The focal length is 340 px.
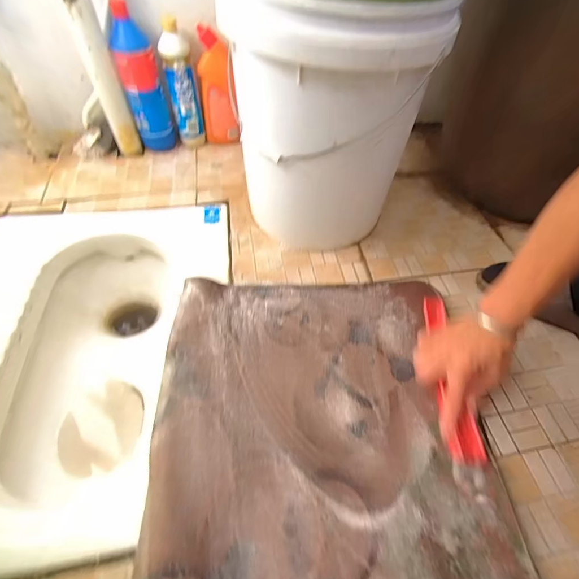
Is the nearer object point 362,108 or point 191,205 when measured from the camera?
point 362,108

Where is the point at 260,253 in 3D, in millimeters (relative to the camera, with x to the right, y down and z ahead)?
(-51, -65, 604)

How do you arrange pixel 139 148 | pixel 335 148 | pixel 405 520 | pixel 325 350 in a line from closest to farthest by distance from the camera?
pixel 405 520
pixel 335 148
pixel 325 350
pixel 139 148

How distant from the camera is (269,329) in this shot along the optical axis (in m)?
0.510

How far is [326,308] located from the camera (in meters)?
0.529

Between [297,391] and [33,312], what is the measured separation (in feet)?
1.380

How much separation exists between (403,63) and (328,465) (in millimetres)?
458

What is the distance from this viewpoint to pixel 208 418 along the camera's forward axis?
42.0cm

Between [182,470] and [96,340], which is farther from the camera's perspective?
[96,340]

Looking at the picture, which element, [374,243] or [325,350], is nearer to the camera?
[325,350]

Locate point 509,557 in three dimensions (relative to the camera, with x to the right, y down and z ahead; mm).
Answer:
(228, 276, 336)

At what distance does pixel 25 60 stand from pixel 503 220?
0.957 metres

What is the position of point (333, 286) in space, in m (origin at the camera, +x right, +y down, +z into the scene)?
(0.074, -0.006, 0.556)

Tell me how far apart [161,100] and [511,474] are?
86.1 cm

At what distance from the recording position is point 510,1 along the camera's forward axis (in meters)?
0.382

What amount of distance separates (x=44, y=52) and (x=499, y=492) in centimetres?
99.6

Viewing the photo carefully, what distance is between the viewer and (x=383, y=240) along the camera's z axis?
2.072 feet

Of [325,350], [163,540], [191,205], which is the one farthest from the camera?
[191,205]

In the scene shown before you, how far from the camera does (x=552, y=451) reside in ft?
1.340

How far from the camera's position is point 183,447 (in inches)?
15.44

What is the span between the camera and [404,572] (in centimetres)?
33.5

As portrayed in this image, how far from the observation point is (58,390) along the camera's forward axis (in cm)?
54.1

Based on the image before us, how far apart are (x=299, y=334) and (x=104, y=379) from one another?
328mm
